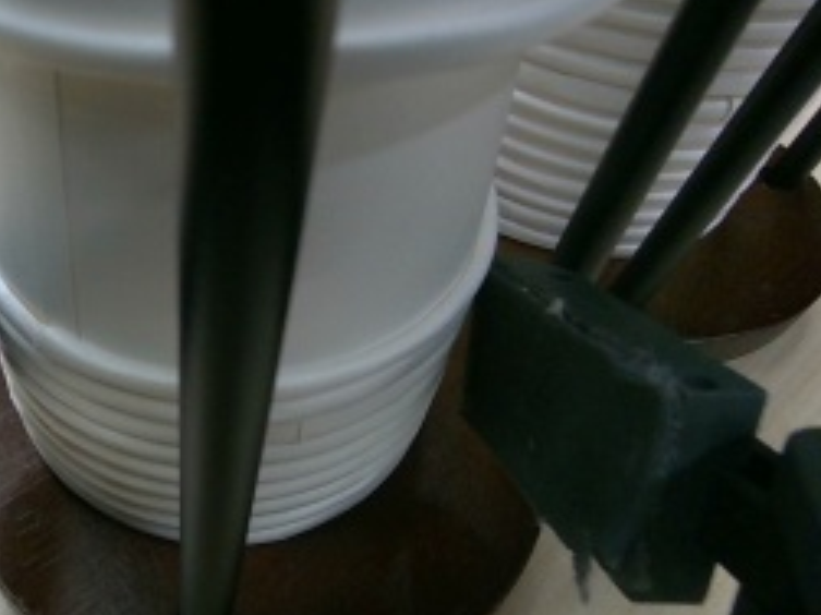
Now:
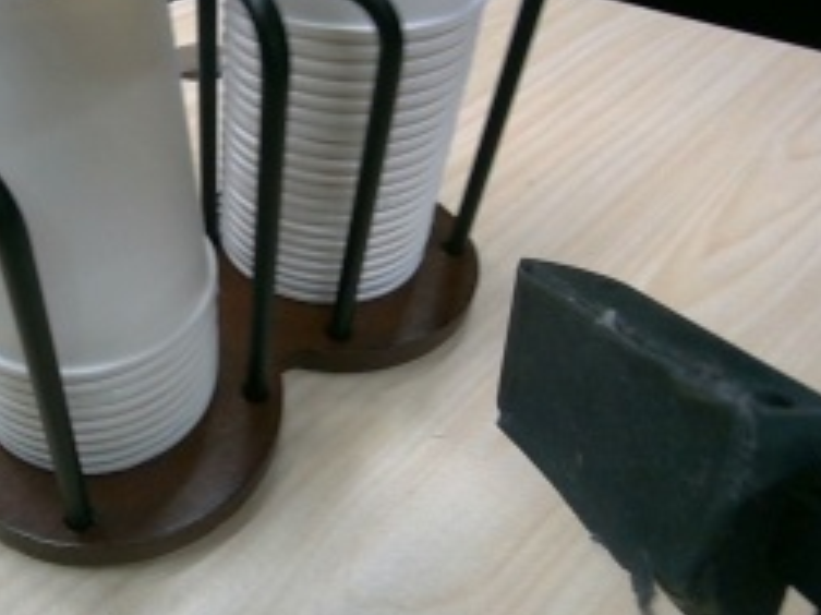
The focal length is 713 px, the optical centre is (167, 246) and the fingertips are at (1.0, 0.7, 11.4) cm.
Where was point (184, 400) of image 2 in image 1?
[402, 435]
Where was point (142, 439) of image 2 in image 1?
[326, 496]
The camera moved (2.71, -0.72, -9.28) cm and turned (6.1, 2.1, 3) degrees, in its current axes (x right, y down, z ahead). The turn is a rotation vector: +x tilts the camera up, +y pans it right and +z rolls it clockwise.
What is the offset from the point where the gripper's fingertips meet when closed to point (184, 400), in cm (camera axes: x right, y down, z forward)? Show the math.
Same point in image 1: (402, 435)
Lens distortion: small
Corrected for the turn = (402, 435) rotated by (-6.1, -2.1, -3) degrees = (392, 504)
Shift in x = 392 - 184 = 208 px
Pixels from centre = 392 - 167 = 225 px
Depth = (focal length * move right - pixels from centre * move ahead) / shift = (713 * 2.71 - 225 * (-9.28)) / 208 = (1932.23 - (-2088)) / 208 = 4020.23 / 208 = 19.3 cm
Right of the camera = (x - centre x) * depth / focal length = (184 - 167) * 19.3 / 713 = 0.5 cm
Down from the camera = (y - centre y) * depth / focal length = (400 - 246) * 19.3 / 713 = 4.2 cm
Offset = (right, down, depth) - fingertips = (0.5, 4.2, 19.3) - (1.0, 0.7, 11.4) = (-0.5, 3.5, 7.9) cm
Between the fingers? no
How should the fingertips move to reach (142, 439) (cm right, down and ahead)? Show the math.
Same point in image 1: (326, 496)
Lens distortion: small
Corrected for the turn = (326, 496) rotated by (-6.1, -2.1, -3) degrees = (320, 574)
Shift in x = 320 - 142 = 178 px
Pixels from centre = 320 - 167 = 153 px
Depth = (focal length * move right - pixels from centre * move ahead) / shift = (713 * 2.71 - 153 * (-9.28)) / 178 = (1932.23 - (-1419.84)) / 178 = 3352.07 / 178 = 18.8 cm
Right of the camera = (x - centre x) * depth / focal length = (142 - 167) * 18.8 / 713 = -0.7 cm
Down from the camera = (y - centre y) * depth / focal length = (439 - 246) * 18.8 / 713 = 5.1 cm
Offset = (right, down, depth) - fingertips = (-0.7, 5.1, 18.8) - (1.0, 0.7, 11.4) = (-1.7, 4.4, 7.4) cm
Between the fingers? no
